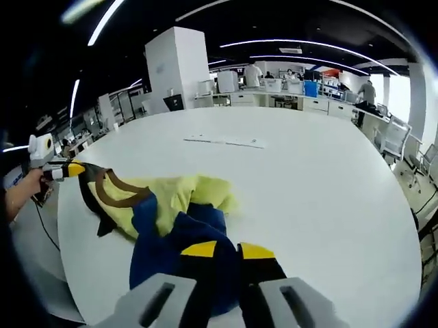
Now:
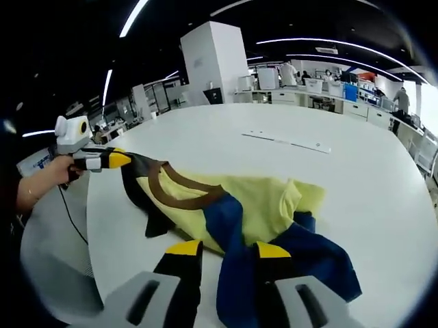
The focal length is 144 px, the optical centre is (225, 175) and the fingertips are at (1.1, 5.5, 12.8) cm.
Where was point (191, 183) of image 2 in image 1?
[127, 186]
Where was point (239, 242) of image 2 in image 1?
[154, 231]
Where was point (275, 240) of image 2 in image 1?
[173, 229]
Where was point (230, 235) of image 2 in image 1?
[147, 225]
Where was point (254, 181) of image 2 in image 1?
[171, 180]
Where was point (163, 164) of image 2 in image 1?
[108, 171]
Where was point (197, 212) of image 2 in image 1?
[127, 210]
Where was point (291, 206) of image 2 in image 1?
[184, 198]
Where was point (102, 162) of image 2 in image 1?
[63, 172]
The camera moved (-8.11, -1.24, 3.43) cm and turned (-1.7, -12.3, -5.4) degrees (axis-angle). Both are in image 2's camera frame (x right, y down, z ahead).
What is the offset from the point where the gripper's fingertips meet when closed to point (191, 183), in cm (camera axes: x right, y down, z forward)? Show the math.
Same point in image 1: (127, 186)
Lens distortion: too large to triangulate
Depth ≈ 22.8 cm
Right of the camera = (x - centre x) * depth / focal length = (191 - 225) * 22.8 / 144 = -5.4 cm
Down from the camera = (y - centre y) * depth / focal length = (183 - 175) * 22.8 / 144 = 1.3 cm
From the fingertips = (right, down, depth) - fingertips = (-5.4, 1.3, 22.8) - (1.1, 5.5, 12.8) = (-6.5, -4.2, 10.0) cm
Between the fingers? no
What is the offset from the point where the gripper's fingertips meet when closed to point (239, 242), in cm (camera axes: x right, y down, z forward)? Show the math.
Same point in image 1: (154, 231)
Lens distortion: too large to triangulate
Depth ≈ 14.6 cm
Right of the camera ≈ 1.6 cm
Down from the camera ≈ 7.4 cm
From the fingertips = (right, down, depth) - fingertips = (1.6, 7.4, 14.6) - (1.1, 5.5, 12.8) = (0.5, 1.9, 1.8) cm
Between the fingers? no
